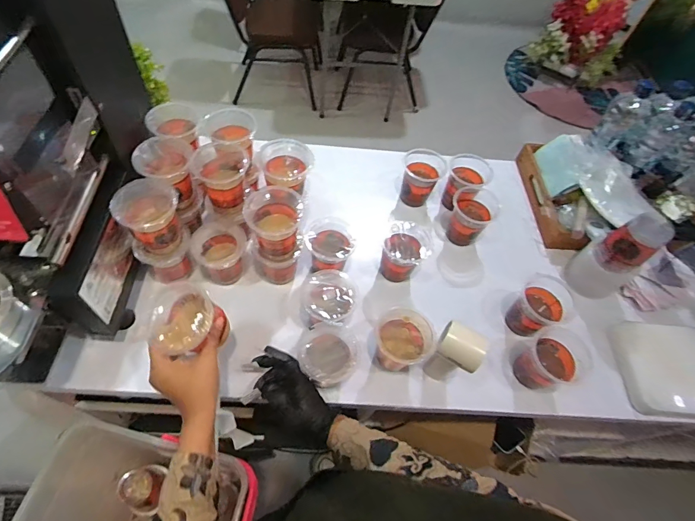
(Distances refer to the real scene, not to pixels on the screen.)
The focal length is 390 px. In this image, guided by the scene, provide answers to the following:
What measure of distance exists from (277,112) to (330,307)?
2034 millimetres

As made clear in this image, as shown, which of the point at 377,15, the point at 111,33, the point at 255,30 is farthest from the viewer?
the point at 255,30

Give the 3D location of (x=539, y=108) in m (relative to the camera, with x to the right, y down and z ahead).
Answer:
(1.201, -0.953, 2.557)

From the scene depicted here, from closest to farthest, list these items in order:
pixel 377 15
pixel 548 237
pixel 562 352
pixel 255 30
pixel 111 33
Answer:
pixel 111 33 → pixel 562 352 → pixel 548 237 → pixel 377 15 → pixel 255 30

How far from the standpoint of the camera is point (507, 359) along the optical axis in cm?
71.1

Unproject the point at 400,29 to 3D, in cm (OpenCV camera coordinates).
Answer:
(26.0, -116.2, 200.1)

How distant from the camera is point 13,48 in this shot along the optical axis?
0.39 m

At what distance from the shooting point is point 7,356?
0.49 m

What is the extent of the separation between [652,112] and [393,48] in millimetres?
1627

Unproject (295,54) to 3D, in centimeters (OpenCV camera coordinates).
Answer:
(-30.4, -117.8, 223.8)

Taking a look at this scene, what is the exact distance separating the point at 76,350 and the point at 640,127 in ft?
3.67

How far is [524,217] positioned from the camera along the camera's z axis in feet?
2.95

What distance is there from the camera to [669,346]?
0.74 m

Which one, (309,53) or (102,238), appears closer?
(102,238)

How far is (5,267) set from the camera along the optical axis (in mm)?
513

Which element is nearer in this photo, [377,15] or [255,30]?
[377,15]

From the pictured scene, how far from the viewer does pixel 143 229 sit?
1.905 feet

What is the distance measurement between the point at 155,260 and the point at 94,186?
0.15 meters

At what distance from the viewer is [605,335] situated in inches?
29.20

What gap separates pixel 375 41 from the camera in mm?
2117

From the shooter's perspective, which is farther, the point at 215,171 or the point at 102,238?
the point at 215,171

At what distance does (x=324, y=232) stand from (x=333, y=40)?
75.00 inches

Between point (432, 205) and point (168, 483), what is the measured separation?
27.51 inches
